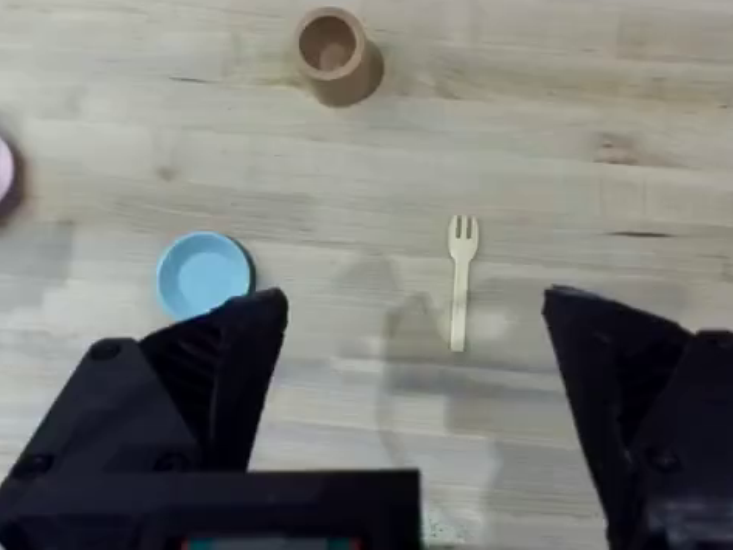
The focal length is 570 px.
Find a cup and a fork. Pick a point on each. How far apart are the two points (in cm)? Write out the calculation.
Cup: pixel (333, 50), depth ~ 46.7 cm
Fork: pixel (461, 278), depth ~ 47.1 cm
Gap across the image ~ 21.5 cm
Depth gap = 47.1 - 46.7 = 0.4 cm
Distance = sqrt(gap across the image**2 + depth gap**2) = sqrt(21.5**2 + 0.4**2) = 21.5 cm
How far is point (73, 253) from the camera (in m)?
0.485
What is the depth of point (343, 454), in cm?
46.5
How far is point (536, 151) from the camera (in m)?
0.479
